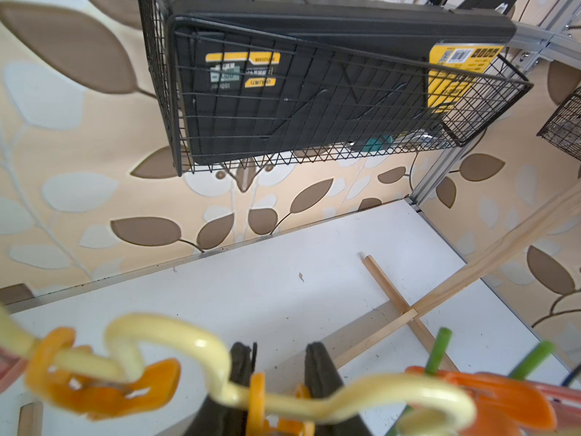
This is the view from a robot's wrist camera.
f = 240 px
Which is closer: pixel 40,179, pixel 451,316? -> Pixel 40,179.
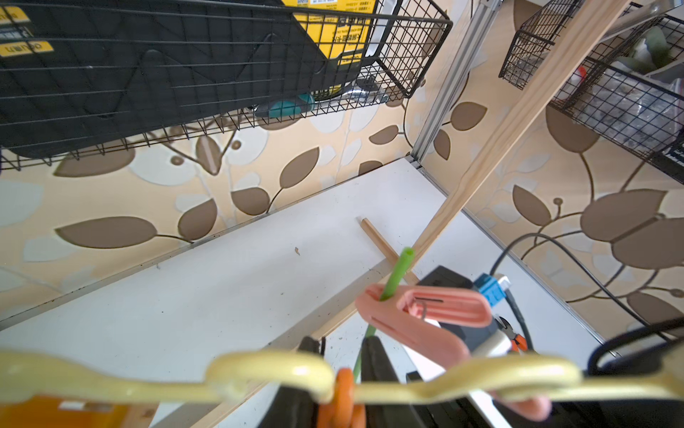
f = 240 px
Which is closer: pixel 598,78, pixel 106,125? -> Pixel 106,125.
